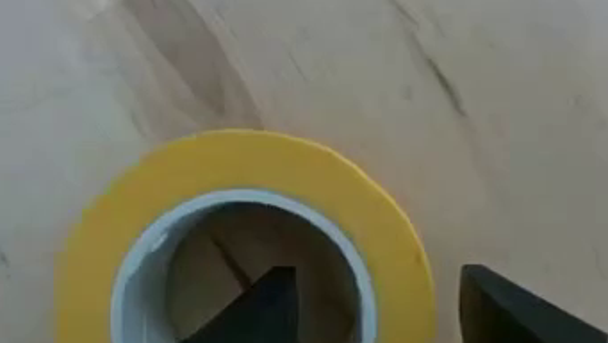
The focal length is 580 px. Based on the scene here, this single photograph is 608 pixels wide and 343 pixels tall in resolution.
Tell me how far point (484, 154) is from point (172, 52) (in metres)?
0.067

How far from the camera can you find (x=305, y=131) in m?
0.119

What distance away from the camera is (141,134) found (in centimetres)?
12.1

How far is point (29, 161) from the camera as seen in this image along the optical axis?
12.2cm

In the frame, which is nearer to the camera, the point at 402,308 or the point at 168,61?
the point at 402,308

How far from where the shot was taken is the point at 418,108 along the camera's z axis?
118mm

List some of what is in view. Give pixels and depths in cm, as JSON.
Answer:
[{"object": "yellow tape roll", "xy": [393, 292], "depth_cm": 9.9}]

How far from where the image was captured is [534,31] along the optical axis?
11.8 centimetres

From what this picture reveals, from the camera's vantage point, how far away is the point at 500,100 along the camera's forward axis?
11.7 centimetres

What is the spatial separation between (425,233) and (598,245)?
0.036m

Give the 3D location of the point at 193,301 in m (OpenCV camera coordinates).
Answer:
(-0.023, 0.027, 0.119)

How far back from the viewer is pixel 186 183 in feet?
0.341

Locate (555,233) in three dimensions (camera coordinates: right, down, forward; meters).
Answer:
(0.052, 0.013, 0.115)

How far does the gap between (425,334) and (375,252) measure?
0.017 metres

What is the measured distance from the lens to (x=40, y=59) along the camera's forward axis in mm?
122

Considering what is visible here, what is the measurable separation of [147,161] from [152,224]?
1.1cm
